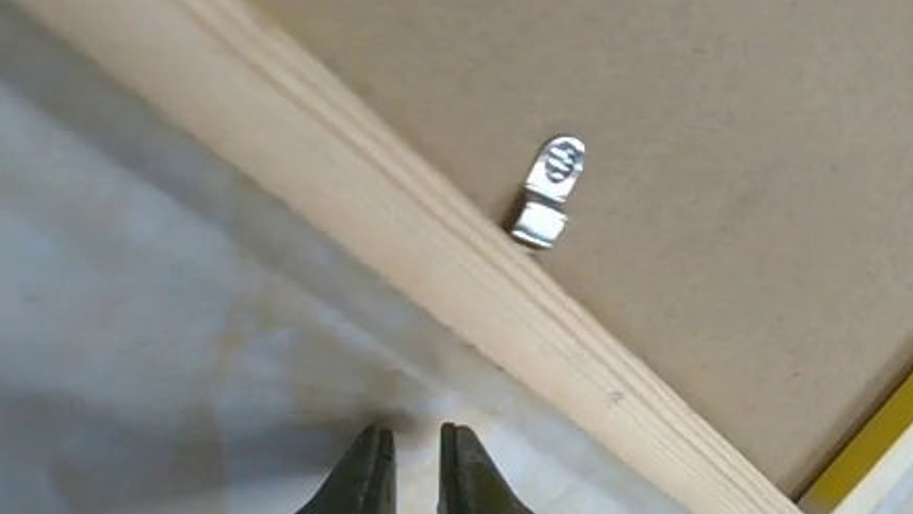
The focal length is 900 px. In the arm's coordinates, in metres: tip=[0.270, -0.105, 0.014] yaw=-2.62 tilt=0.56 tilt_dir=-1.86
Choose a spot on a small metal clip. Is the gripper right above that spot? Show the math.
Small metal clip: at (539, 225)
Where the gripper would land: (402, 429)
Error right in the picture ≈ 0.017 m
Error up in the picture ≈ 0.039 m
Picture right, in the arm's axes = (cos(yaw), sin(yaw)) = (cos(-2.62), sin(-2.62)) = (-0.867, -0.498)
Picture up, in the arm's axes = (-sin(yaw), cos(yaw)) = (0.498, -0.867)
Move = error right * picture right + error up * picture up = 0.017 * (-0.867, -0.498) + 0.039 * (0.498, -0.867) = (0.005, -0.042) m
New position = tip + move = (0.270, -0.105) + (0.005, -0.042) = (0.275, -0.147) m
Length of the move = sqrt(0.005^2 + (-0.042)^2) = 0.042 m
Lined up (within 0.02 m)? 0.042 >= 0.02, so no
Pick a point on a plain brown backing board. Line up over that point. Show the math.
Plain brown backing board: at (820, 19)
Where the gripper would land: (402, 429)
Error right in the picture ≈ 0.070 m
Error up in the picture ≈ 0.065 m
Picture right, in the arm's axes = (cos(yaw), sin(yaw)) = (cos(-2.62), sin(-2.62)) = (-0.867, -0.498)
Picture up, in the arm's axes = (-sin(yaw), cos(yaw)) = (0.498, -0.867)
Move = error right * picture right + error up * picture up = 0.070 * (-0.867, -0.498) + 0.065 * (0.498, -0.867) = (-0.028, -0.091) m
New position = tip + move = (0.270, -0.105) + (-0.028, -0.091) = (0.242, -0.196) m
Length of the move = sqrt((-0.028)^2 + (-0.091)^2) = 0.095 m
Lined up already (within 0.02 m)? 0.095 >= 0.02, so no
